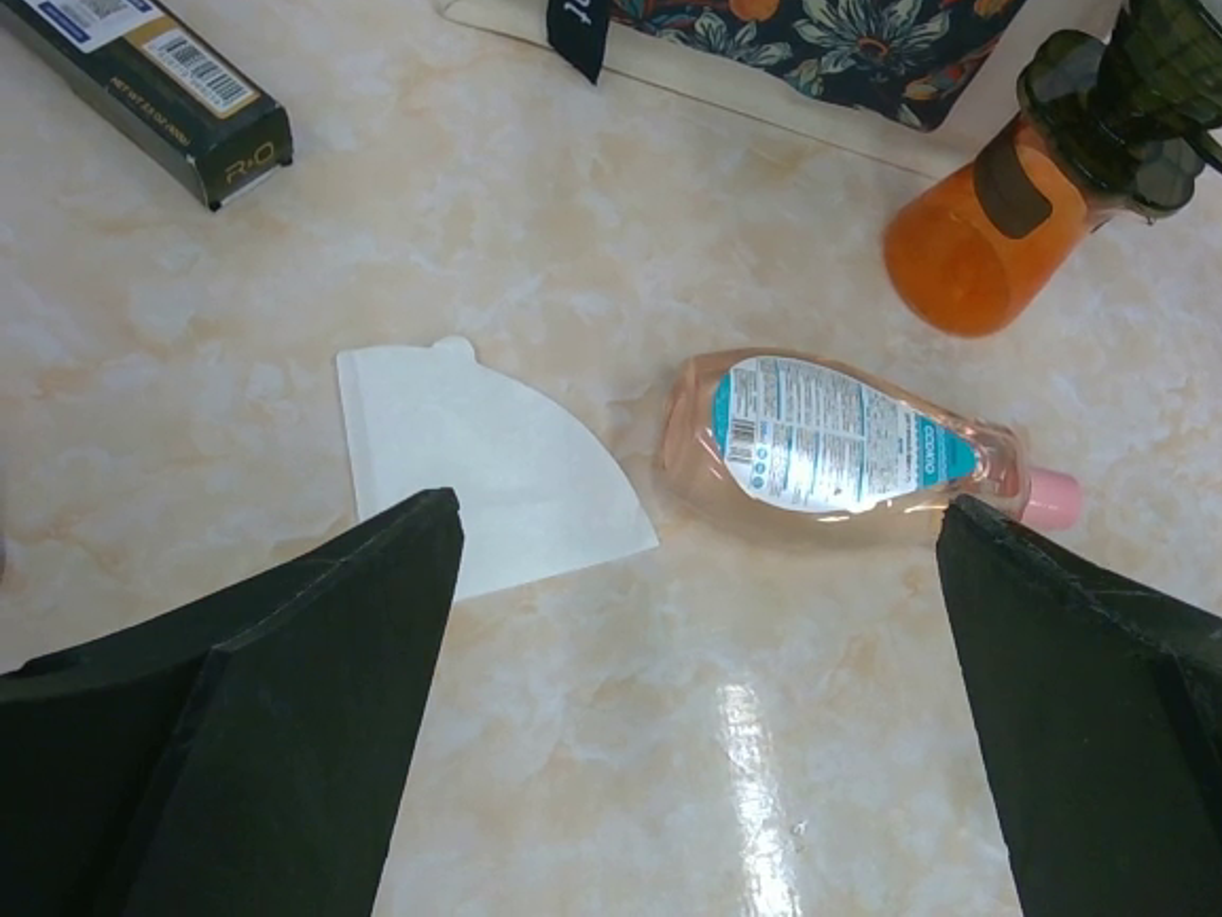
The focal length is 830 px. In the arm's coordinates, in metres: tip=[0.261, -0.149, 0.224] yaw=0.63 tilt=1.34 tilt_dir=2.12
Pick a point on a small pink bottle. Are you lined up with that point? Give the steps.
Small pink bottle: pixel (793, 445)
Going straight down, the gripper lands at: (528, 677)
Error right in the picture ≈ 0.093 m
Error up in the picture ≈ 0.090 m
Picture right, in the arm's axes = (cos(yaw), sin(yaw)) = (cos(0.63), sin(0.63)) = (0.808, 0.589)
Picture up, in the arm's axes = (-sin(yaw), cos(yaw)) = (-0.589, 0.808)
Move = error right × picture right + error up × picture up = 0.093 × (0.808, 0.589) + 0.090 × (-0.589, 0.808) = (0.022, 0.127) m
Goal = tip + move = (0.261, -0.149) + (0.022, 0.127) = (0.283, -0.022) m
Distance to move = √(0.022² + 0.127²) = 0.129 m
Lined up (within 0.02 m)? 0.129 ≥ 0.02, so no
